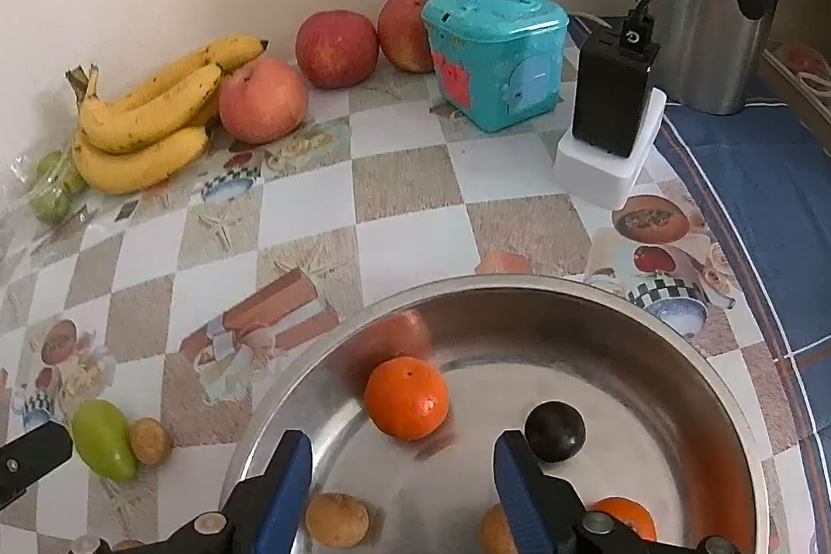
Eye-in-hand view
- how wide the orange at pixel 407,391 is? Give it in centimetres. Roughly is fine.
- approximately 4 centimetres
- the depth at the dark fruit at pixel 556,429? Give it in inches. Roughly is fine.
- approximately 7 inches
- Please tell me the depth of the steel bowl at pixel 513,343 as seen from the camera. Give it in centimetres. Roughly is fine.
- approximately 20 centimetres
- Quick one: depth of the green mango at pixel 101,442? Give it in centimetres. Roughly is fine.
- approximately 19 centimetres
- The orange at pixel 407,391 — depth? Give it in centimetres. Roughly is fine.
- approximately 18 centimetres
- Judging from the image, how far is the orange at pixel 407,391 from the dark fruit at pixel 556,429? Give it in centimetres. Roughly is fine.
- approximately 6 centimetres
